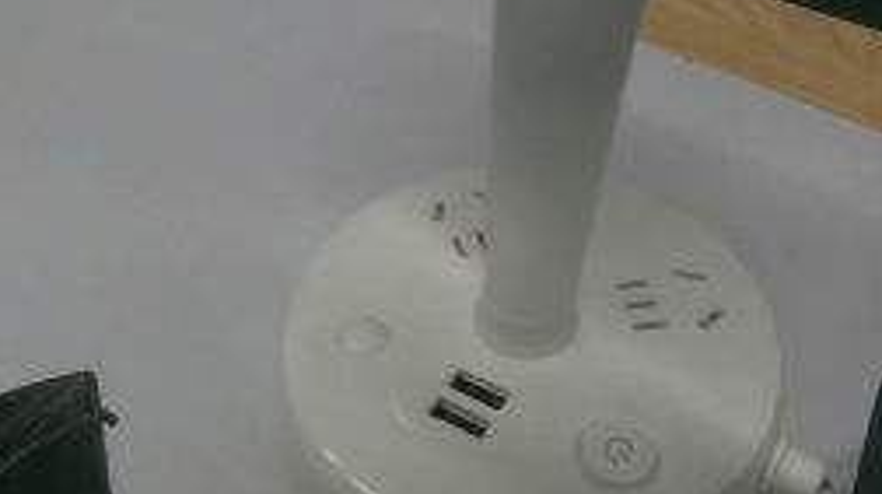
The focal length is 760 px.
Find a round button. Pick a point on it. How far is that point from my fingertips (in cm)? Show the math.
Where the fingertips would meet: pixel (458, 404), depth ≈ 11.2 cm
Round button: pixel (617, 453), depth ≈ 15.7 cm
Forward = object depth − fingertip depth = 15.7 − 11.2 = 4.5 cm
Right of the fingertips ≈ 3.7 cm
Down from the fingertips ≈ 1.3 cm
Straight-line distance = √(forward² + right² + down²) = √(4.5² + 3.7² + 1.3²) = 6.0 cm
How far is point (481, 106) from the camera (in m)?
0.28
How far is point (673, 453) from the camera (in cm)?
15.7
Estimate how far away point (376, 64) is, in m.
0.29
